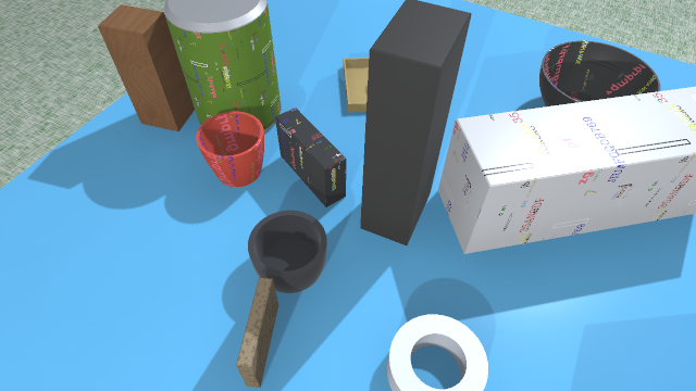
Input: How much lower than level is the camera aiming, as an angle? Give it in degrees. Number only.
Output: 52
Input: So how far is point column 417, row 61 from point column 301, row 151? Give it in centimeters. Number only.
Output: 14.4
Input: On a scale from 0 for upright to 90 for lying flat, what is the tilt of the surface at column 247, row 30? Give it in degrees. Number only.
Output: 0
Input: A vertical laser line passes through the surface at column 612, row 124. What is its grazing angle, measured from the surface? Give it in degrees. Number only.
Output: 90
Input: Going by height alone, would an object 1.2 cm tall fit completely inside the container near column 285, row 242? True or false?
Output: True.
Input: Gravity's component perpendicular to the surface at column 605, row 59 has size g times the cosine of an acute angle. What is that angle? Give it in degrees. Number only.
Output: 75
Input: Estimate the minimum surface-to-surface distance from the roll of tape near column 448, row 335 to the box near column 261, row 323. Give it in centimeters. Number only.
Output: 7.3
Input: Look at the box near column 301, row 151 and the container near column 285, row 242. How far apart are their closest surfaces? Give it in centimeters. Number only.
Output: 2.9
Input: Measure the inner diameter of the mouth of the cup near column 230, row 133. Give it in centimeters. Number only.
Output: 4.5
